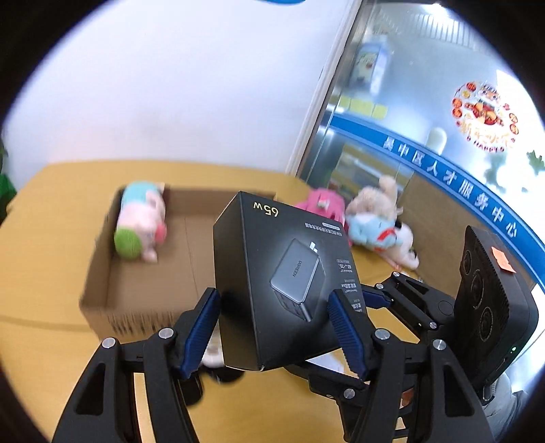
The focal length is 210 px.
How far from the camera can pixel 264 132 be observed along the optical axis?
93.8 centimetres

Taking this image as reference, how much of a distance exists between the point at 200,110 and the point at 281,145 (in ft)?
1.520

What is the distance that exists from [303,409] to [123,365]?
0.276 metres

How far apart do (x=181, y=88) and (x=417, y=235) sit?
43.55 inches

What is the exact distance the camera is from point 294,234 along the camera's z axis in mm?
127

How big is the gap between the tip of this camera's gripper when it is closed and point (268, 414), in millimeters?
217

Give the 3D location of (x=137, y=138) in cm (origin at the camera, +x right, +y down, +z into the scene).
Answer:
(-57.2, -40.5, 67.1)

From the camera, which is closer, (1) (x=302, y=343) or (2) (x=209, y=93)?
(1) (x=302, y=343)

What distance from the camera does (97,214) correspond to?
1.256ft

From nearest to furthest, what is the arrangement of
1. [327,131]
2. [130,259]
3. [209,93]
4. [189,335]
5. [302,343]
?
1. [189,335]
2. [302,343]
3. [130,259]
4. [209,93]
5. [327,131]

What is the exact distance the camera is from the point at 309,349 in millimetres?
98

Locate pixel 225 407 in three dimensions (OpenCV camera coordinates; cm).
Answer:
(-6.2, 22.2, 19.7)

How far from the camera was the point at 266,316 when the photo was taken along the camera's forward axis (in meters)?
0.094

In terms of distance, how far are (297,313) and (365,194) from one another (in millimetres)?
650

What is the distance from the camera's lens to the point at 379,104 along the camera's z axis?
0.730 m

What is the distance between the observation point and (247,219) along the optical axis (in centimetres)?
11.3

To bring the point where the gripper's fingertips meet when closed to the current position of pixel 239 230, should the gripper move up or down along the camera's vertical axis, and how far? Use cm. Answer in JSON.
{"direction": "up", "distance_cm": 3.7}

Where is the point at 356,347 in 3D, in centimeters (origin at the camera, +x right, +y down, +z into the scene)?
(3.3, 4.4, 7.0)

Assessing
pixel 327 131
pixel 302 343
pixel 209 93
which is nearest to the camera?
pixel 302 343

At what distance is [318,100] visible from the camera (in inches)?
36.32

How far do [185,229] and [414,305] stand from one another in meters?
0.455

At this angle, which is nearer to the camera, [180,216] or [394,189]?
[180,216]

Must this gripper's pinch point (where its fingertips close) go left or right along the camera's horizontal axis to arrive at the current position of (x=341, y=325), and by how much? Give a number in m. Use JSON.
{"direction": "right", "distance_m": 0.033}

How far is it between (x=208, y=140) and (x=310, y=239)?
0.888 metres

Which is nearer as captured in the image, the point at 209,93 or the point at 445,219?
the point at 445,219

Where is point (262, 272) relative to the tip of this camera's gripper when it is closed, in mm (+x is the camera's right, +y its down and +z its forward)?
(-6, -16, -27)

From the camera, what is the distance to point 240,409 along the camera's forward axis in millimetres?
200
